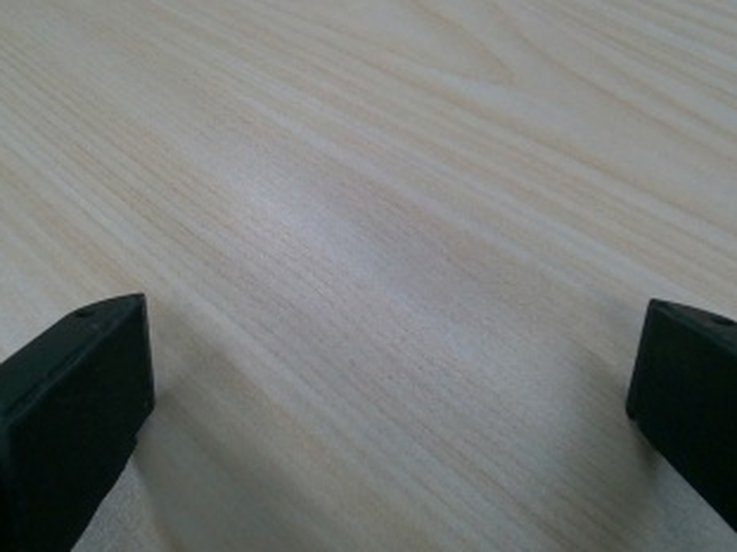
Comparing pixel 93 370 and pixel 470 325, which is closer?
pixel 93 370

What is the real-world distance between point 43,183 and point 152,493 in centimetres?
7.9

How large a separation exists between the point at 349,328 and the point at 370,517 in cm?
3.7

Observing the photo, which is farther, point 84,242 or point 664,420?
point 84,242

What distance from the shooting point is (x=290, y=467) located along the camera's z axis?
96 mm

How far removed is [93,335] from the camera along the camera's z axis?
0.205 ft

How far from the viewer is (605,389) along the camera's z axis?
10.6 cm

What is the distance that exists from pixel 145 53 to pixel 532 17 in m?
0.113

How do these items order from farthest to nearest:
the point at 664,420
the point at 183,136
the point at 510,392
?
the point at 183,136 > the point at 510,392 > the point at 664,420

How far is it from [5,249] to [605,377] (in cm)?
13.4

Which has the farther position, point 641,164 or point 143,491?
point 641,164

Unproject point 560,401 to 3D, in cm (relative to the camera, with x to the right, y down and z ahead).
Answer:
(3.8, 2.5, 10.5)

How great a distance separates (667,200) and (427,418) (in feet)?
0.262

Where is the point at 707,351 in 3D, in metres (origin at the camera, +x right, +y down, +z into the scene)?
(0.047, 0.011, 0.074)

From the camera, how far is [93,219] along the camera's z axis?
117mm

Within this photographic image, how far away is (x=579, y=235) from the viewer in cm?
12.2

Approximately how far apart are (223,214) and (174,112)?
3.6 centimetres

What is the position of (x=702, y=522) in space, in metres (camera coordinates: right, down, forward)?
(0.061, 0.045, 0.097)

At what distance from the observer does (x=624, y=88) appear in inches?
5.64

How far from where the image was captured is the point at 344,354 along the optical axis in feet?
0.349

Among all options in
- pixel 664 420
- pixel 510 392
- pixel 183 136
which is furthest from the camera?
pixel 183 136

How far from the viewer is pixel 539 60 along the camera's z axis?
0.147m

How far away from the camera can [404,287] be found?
11.4 centimetres
